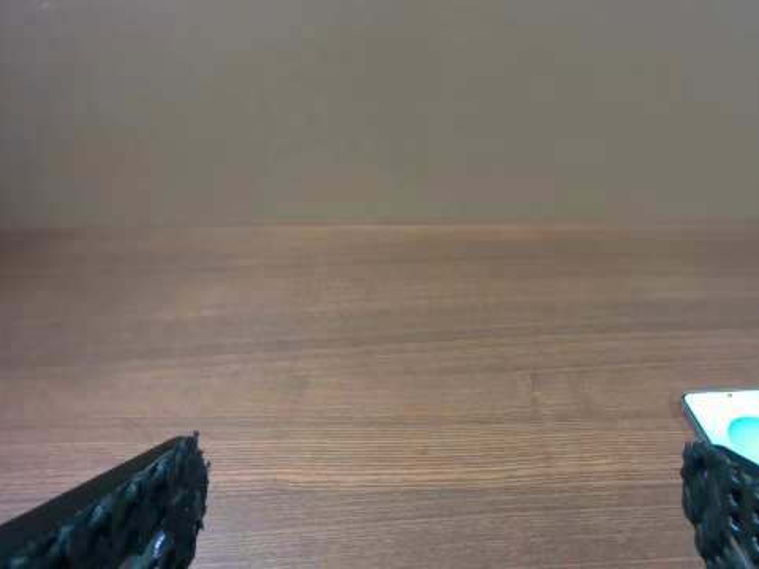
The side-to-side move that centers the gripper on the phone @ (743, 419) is 7.5 in right.
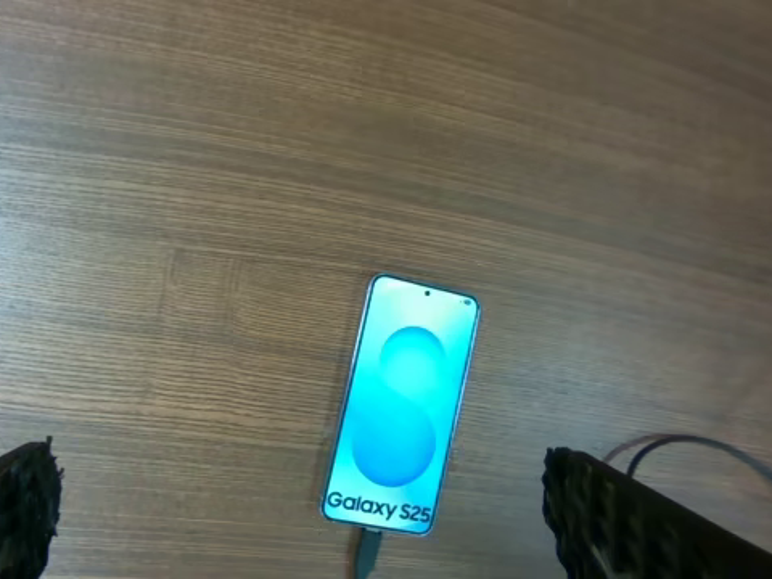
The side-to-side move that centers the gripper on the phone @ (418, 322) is 2.5 in right.
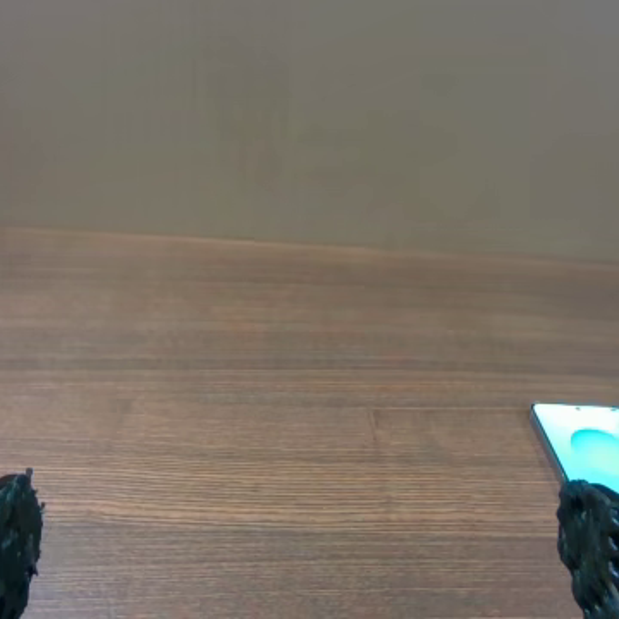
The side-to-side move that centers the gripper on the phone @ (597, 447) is 7.4 in right.
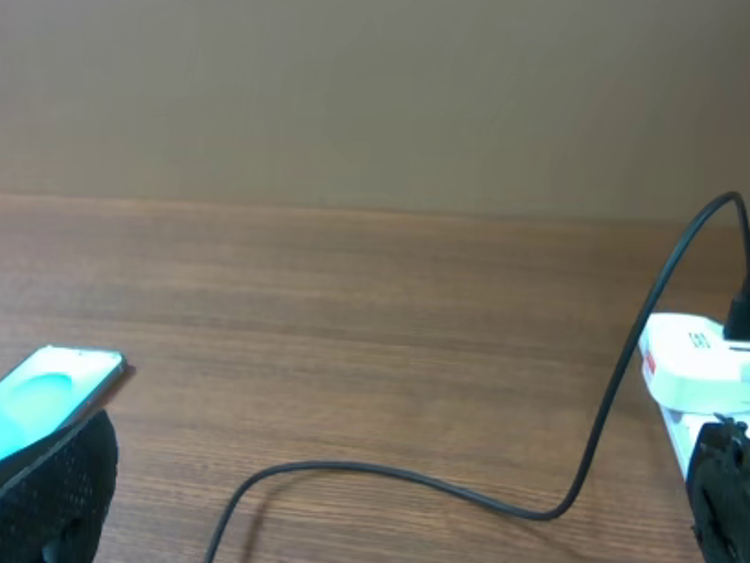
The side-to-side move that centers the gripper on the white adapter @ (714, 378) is 6.6 in right.
